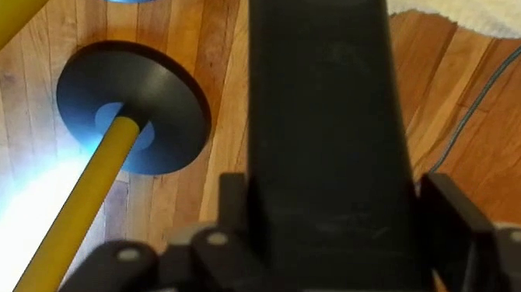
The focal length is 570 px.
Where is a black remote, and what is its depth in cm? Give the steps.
Position in the image: (327, 84)
Opposite edges: (249, 97), (395, 77)
Size in the image = sqrt((395 - 249)**2 + (97 - 77)**2) = 147 px
Physical size ~ 4.6 cm
Depth = focal length * physical size / size in the image = 570 * 4.6 / 147 = 17.8 cm
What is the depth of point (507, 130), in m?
1.106
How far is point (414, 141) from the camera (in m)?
1.172
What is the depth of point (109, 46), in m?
1.156
